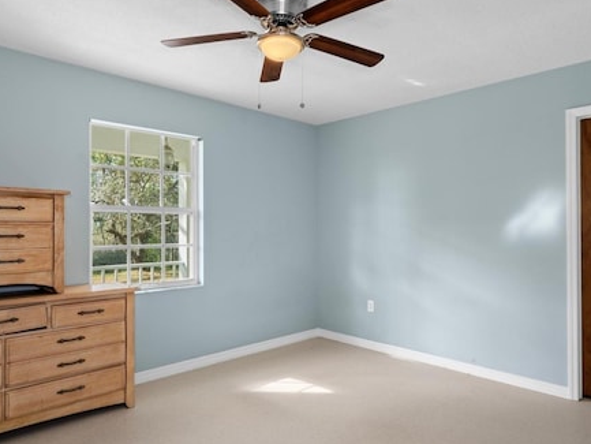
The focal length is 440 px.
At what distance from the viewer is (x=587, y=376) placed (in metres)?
3.33

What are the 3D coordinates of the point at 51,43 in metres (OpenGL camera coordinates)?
(-1.66, 1.21, -3.00)

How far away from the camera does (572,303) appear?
330 cm

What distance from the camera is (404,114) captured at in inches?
175

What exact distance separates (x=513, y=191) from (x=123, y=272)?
341cm

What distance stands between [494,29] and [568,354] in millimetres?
2454

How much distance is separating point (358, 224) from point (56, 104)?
10.2 ft

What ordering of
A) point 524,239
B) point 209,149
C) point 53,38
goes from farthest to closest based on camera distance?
point 209,149 → point 524,239 → point 53,38

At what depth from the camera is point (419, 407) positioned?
3.17m

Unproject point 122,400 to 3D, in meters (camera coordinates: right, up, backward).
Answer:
(-1.25, -1.29, -3.15)

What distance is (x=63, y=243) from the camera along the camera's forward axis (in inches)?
116

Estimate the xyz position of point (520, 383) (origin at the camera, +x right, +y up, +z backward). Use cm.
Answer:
(187, -134, -358)

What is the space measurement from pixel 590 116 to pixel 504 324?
1783 millimetres

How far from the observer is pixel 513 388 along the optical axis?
3.55m

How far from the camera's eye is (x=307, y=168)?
524cm

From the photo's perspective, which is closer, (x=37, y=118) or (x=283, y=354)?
(x=37, y=118)

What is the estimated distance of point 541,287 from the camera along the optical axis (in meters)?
3.49

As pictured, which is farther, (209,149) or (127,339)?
(209,149)

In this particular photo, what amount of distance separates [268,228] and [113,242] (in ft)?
5.33

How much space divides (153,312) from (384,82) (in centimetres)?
282

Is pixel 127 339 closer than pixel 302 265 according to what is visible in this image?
Yes

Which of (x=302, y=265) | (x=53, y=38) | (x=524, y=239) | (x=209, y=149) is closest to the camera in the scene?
(x=53, y=38)

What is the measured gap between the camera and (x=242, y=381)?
3698 mm
